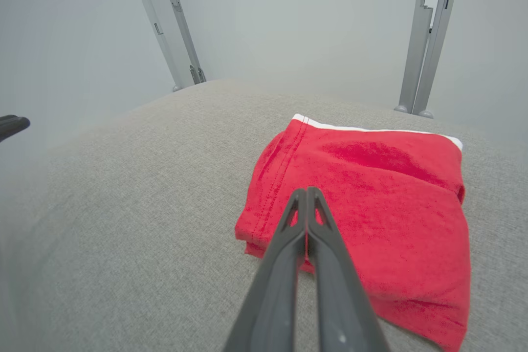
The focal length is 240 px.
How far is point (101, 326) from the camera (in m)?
0.173
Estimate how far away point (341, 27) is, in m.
0.642
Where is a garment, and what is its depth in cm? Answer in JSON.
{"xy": [385, 172], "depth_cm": 17.2}
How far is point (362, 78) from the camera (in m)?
0.685
